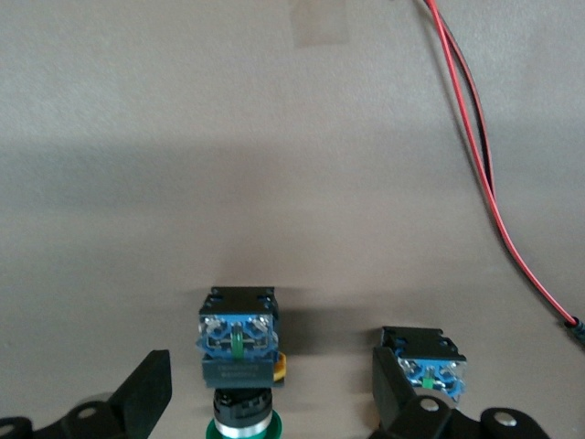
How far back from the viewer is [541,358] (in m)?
0.197

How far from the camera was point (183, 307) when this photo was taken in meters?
0.182

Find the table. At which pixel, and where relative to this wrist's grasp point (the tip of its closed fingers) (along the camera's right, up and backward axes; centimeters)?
(137, 183), offset (-6.3, 8.1, 0.1)

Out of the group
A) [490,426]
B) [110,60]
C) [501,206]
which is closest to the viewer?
[490,426]

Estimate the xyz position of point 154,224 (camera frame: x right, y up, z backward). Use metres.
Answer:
(-0.068, 0.000, -0.169)

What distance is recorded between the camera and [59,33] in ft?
0.479

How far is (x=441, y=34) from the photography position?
147 mm

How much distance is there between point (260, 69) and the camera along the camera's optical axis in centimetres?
15.2

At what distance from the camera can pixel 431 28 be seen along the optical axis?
5.91 inches

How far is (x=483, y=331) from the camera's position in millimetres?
191

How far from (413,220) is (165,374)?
132 mm

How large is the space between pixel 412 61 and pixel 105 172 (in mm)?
146

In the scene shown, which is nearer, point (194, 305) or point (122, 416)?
point (122, 416)

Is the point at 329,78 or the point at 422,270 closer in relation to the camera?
the point at 329,78

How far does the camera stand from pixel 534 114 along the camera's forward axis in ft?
0.529

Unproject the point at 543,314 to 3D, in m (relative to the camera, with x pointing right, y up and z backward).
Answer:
(0.134, -0.049, -0.189)

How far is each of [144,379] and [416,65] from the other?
16.6cm

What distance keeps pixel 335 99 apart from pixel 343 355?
0.132 metres
